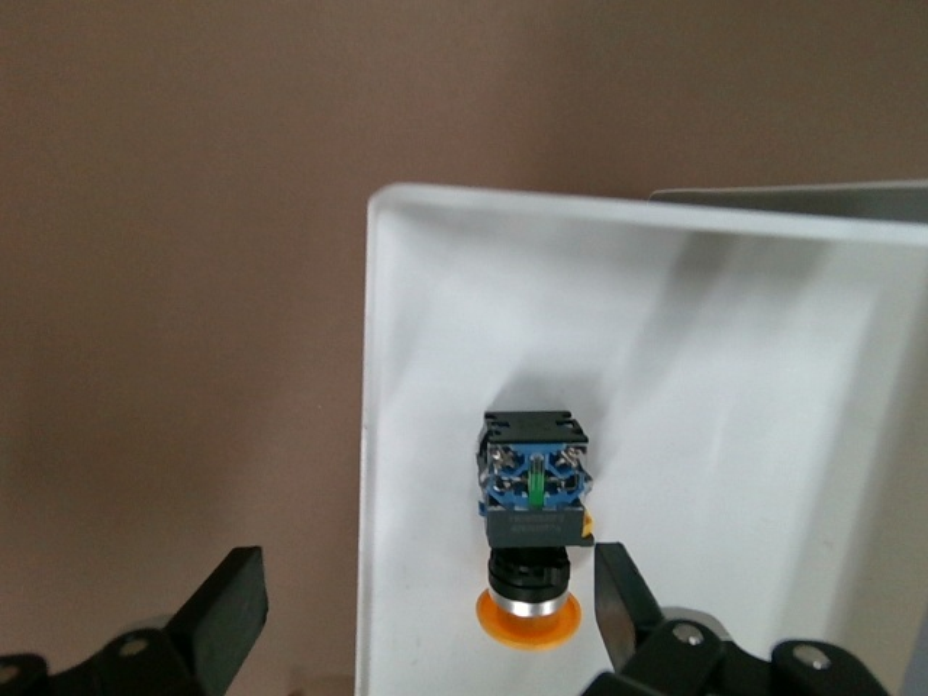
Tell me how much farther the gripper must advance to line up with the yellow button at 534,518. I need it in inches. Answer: About 1.0 in
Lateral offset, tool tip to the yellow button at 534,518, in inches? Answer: Right 1.3 in
